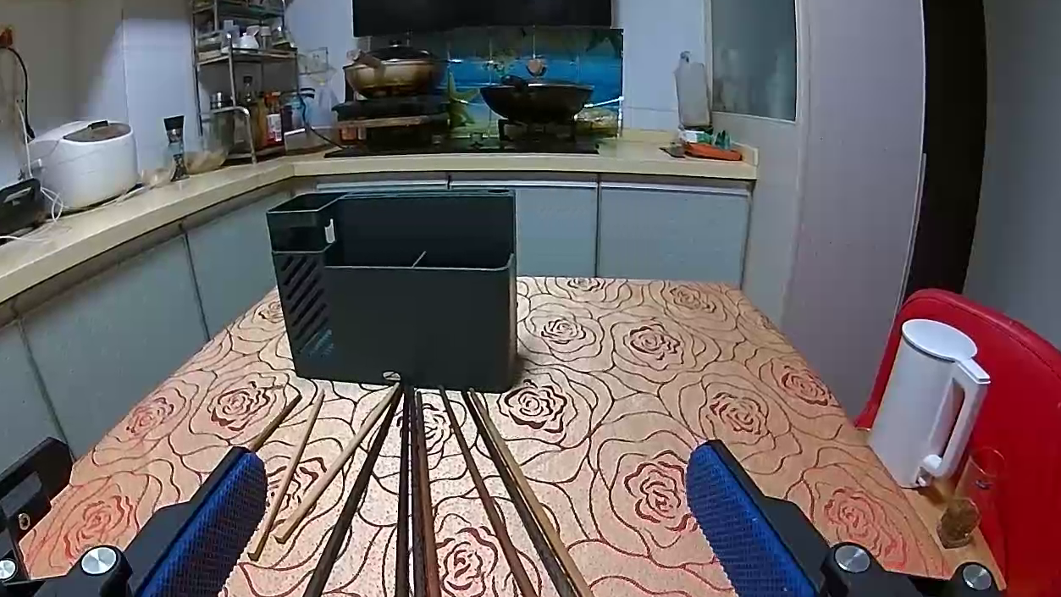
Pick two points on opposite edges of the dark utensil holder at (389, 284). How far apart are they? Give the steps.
True span ≈ 15.7 cm
Edges: (390, 194), (393, 373)
Apparent span = √((393 − 390)² + (373 − 194)²) = 179 px
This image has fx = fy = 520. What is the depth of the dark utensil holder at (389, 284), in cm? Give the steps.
Distance from the camera = focal length × true span / apparent span = 520 × 15.7 / 179 = 45.6 cm
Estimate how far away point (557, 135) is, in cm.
146.7
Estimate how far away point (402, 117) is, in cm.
133.2
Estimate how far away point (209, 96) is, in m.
1.40
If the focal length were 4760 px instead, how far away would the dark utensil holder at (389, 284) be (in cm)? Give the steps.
Distance from the camera = focal length × true span / apparent span = 4760 × 15.7 / 179 = 417.5 cm
